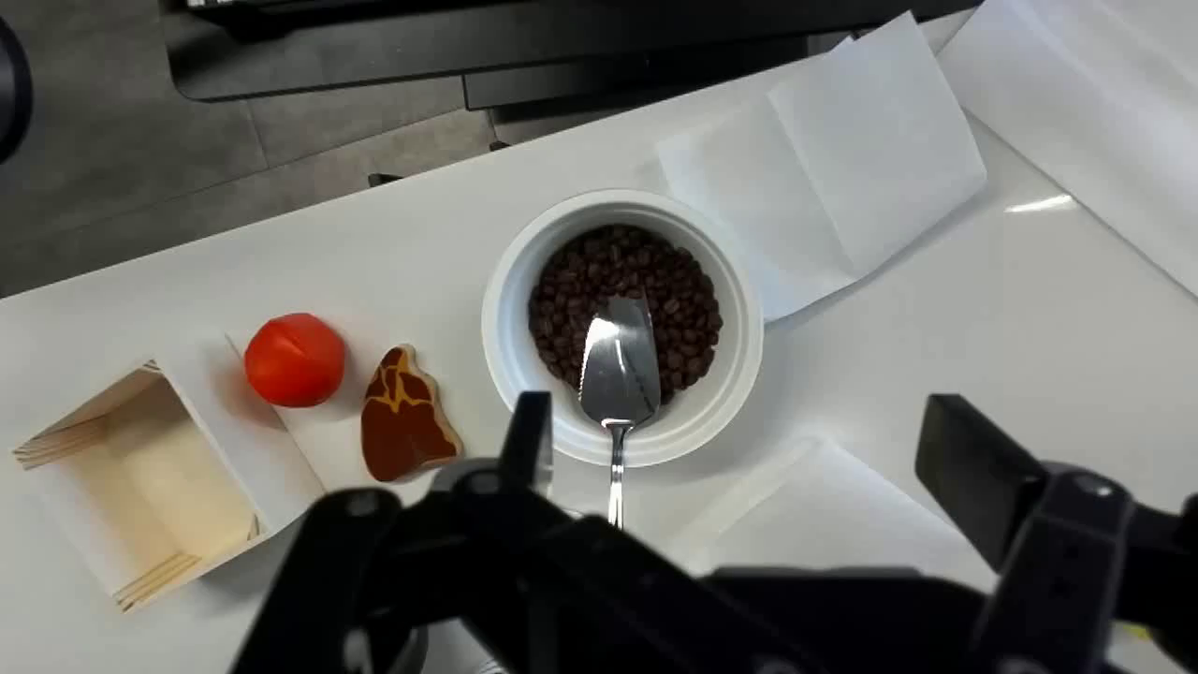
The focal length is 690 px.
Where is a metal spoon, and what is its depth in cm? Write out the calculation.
Position in the image: (621, 387)
Edge pixels: (586, 413), (654, 413)
Size in pixels = 654 - 586 = 68 px
Actual size ~ 4.0 cm
Distance from the camera = focal length * actual size / size in pixels = 690 * 4.0 / 68 = 40.6 cm
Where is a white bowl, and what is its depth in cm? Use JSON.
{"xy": [700, 410], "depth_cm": 39.0}
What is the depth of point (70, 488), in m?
0.447
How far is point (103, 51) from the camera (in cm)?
124.9
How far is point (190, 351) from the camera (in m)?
0.430
